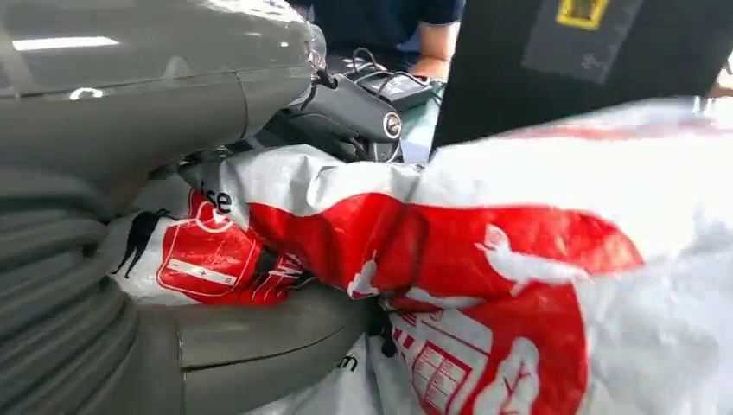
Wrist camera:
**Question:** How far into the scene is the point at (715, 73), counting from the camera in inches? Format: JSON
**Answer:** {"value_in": 6.5}

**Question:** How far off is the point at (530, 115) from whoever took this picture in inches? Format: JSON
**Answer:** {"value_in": 8.4}

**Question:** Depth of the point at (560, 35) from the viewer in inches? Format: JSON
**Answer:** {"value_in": 7.4}

